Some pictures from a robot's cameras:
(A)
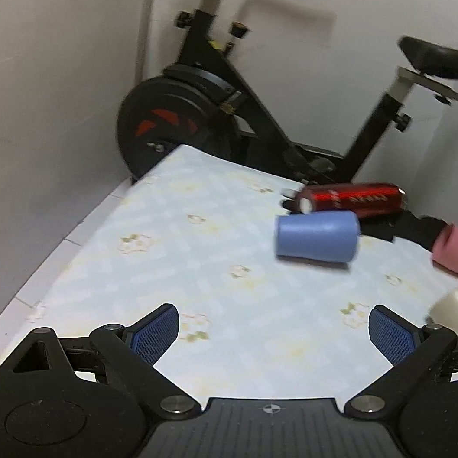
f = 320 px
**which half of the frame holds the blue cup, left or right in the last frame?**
right

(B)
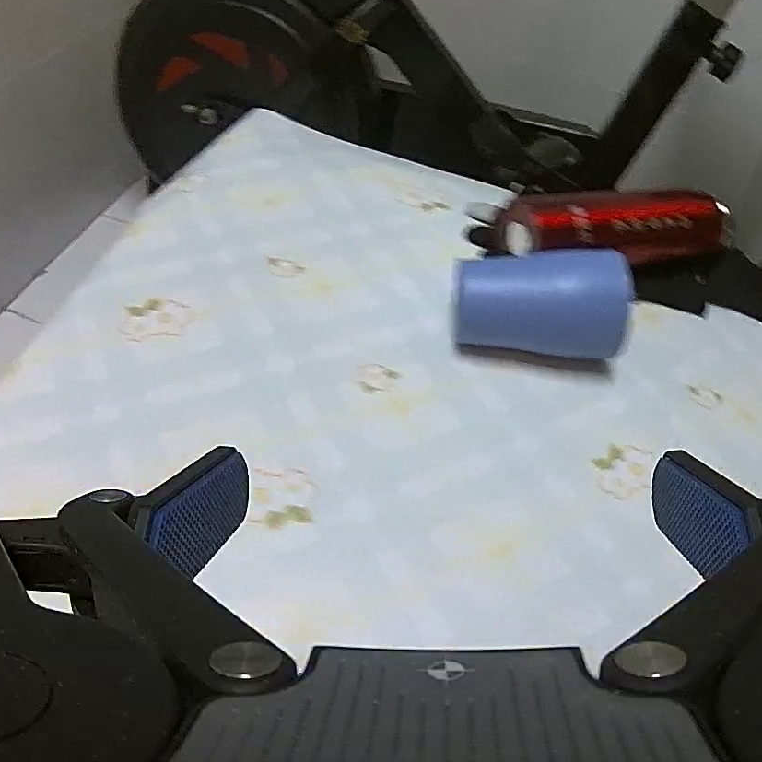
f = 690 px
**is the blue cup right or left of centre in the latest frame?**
right

